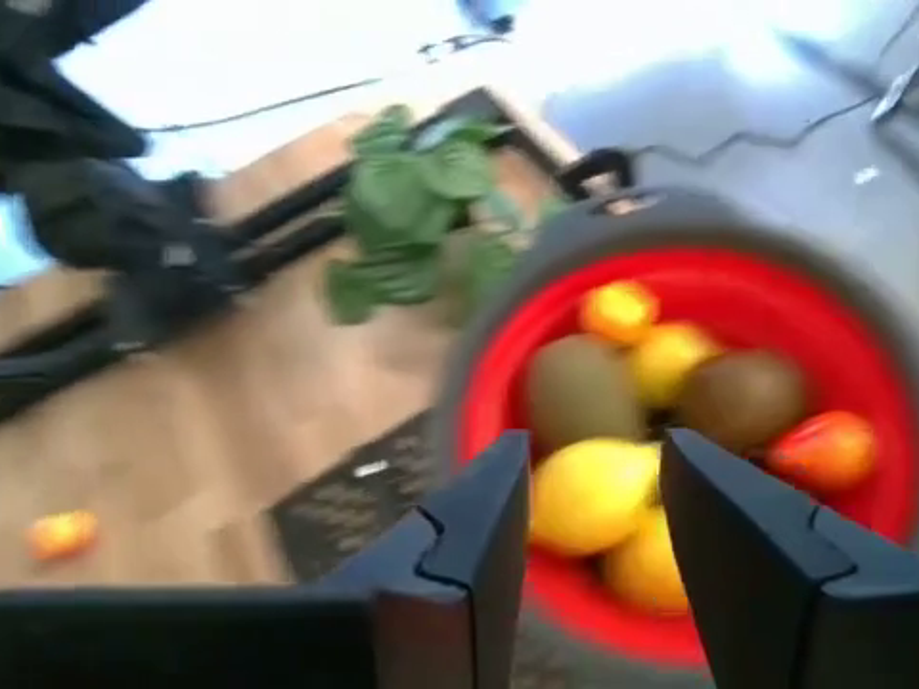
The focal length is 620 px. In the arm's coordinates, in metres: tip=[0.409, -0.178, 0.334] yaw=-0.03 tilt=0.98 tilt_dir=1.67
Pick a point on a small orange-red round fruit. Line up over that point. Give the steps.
Small orange-red round fruit: pixel (822, 456)
Spot straight below the gripper: (648, 621)
Gap right in the image ~ 0.073 m
Gap up in the image ~ 0.058 m
Image right, in the arm's axes = (cos(yaw), sin(yaw)) = (cos(-0.03), sin(-0.03)) = (1.000, -0.030)
Image up, in the arm's axes = (-sin(yaw), cos(yaw)) = (0.030, 1.000)
Move = gap right * image right + gap up * image up = 0.073 * (1.000, -0.030) + 0.058 * (0.030, 1.000) = (0.075, 0.056) m
Goal = tip + move = (0.409, -0.178) + (0.075, 0.056) = (0.484, -0.122) m
Length of the move = sqrt(0.075**2 + 0.056**2) = 0.094 m
Lined up before the move (within 0.02 m)? 0.094 >= 0.02, so no
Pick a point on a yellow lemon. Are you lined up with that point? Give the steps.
Yellow lemon: pixel (596, 479)
Spot straight below the gripper: (648, 621)
Gap right in the image ~ -0.015 m
Gap up in the image ~ 0.050 m
Image right, in the arm's axes = (cos(yaw), sin(yaw)) = (cos(-0.03), sin(-0.03)) = (1.000, -0.030)
Image up, in the arm's axes = (-sin(yaw), cos(yaw)) = (0.030, 1.000)
Move = gap right * image right + gap up * image up = -0.015 * (1.000, -0.030) + 0.050 * (0.030, 1.000) = (-0.013, 0.050) m
Goal = tip + move = (0.409, -0.178) + (-0.013, 0.050) = (0.396, -0.128) m
Length of the move = sqrt((-0.013)**2 + 0.050**2) = 0.052 m
Lined up (within 0.02 m)? 0.052 >= 0.02, so no
